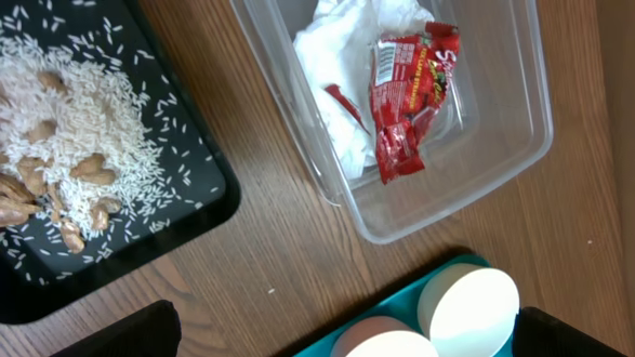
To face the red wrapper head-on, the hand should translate 5.0 centimeters right and 2.0 centimeters up.
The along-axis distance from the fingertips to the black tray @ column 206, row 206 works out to 19.5 centimeters.
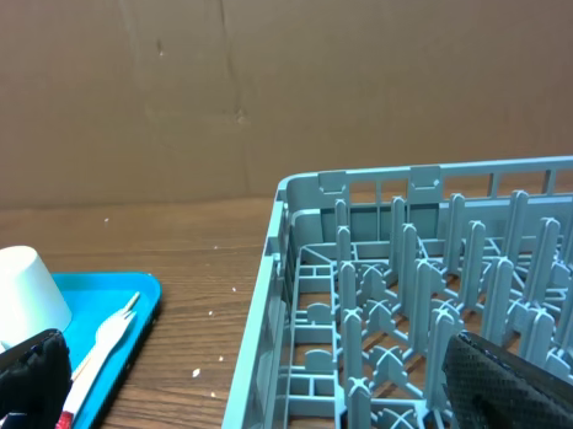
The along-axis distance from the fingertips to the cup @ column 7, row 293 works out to 21.8 centimeters.
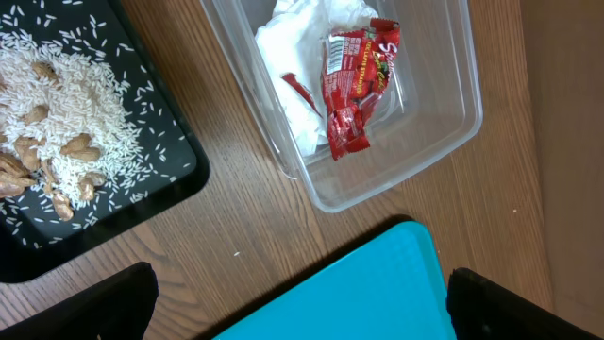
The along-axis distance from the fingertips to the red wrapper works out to 21.9 centimeters.
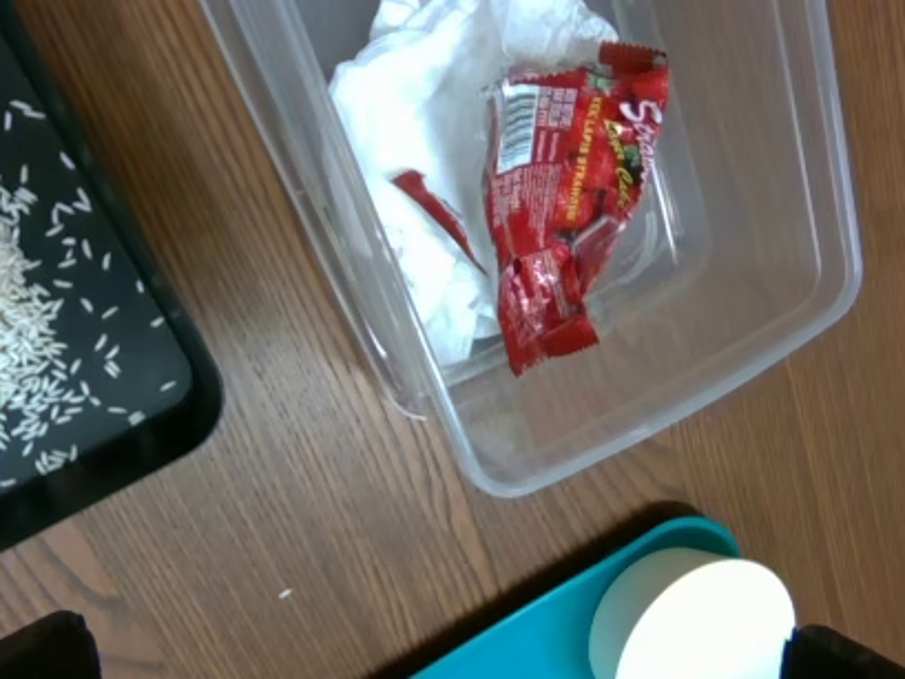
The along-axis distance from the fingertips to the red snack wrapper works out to 21.9 centimeters.
